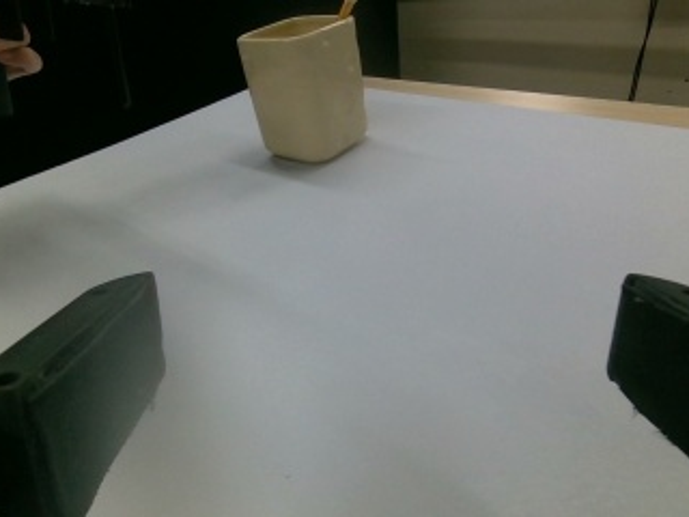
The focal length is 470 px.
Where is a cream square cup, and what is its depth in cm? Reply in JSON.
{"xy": [300, 52], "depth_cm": 36.4}
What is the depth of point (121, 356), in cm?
7.3
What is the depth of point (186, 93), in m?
0.93
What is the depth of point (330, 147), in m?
0.42
